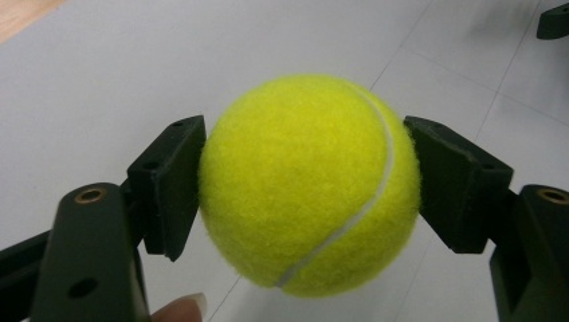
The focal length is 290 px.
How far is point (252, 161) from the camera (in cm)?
8.2
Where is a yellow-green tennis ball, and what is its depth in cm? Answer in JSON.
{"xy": [309, 167], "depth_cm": 7.8}
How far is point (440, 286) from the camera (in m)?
0.183
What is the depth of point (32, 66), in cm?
25.3
